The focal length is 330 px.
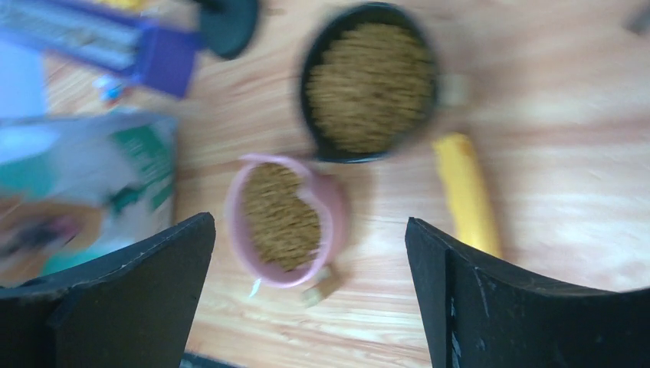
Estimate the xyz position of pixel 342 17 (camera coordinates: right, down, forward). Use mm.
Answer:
(17, -137, 273)

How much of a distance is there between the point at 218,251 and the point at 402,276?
25.3 cm

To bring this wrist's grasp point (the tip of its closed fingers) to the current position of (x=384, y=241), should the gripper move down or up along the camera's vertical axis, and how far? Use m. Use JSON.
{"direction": "down", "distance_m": 0.040}

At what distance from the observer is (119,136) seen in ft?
1.187

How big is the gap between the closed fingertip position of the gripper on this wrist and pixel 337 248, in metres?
0.175

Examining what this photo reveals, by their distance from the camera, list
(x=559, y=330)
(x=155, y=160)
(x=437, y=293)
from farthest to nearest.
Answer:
(x=155, y=160) → (x=437, y=293) → (x=559, y=330)

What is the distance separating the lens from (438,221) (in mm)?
291

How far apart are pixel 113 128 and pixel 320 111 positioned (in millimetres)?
235

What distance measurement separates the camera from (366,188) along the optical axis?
325 millimetres

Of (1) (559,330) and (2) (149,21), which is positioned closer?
(1) (559,330)

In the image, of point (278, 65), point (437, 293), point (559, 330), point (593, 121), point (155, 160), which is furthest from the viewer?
point (155, 160)

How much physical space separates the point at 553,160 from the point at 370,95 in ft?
0.483

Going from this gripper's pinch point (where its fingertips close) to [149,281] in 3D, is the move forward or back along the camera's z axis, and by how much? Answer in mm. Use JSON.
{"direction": "back", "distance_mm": 55}

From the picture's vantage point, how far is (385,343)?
12.78 inches

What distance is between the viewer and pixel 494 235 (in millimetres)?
262

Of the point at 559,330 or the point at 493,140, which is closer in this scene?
the point at 559,330

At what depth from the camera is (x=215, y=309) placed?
45.5cm

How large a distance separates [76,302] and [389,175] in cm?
27.3

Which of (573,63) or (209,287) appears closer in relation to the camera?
(573,63)

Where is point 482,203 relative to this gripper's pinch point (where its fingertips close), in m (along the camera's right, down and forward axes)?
(0.134, -0.001, 0.111)

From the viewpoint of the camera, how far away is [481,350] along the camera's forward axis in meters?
0.077

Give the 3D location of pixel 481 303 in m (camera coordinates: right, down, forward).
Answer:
(0.038, 0.029, 0.077)

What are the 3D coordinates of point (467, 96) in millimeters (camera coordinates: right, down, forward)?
(121, -71, 272)

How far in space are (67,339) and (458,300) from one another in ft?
0.302

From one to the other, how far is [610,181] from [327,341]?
29.4 cm

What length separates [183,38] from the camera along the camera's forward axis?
0.416m

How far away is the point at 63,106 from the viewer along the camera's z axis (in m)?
0.659
